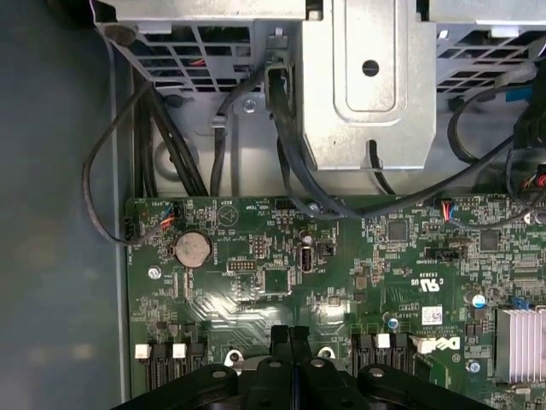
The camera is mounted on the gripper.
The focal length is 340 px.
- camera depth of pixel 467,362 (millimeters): 210
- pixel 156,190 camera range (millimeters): 215
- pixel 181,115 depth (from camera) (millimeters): 213
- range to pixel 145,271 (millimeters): 200
